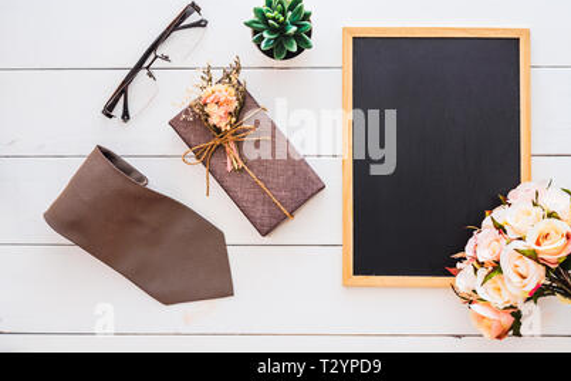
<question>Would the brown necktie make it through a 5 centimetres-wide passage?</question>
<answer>Nope</answer>
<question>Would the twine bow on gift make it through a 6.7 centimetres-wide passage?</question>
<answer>Nope</answer>
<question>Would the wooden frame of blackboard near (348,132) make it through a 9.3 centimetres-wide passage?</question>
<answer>Nope</answer>
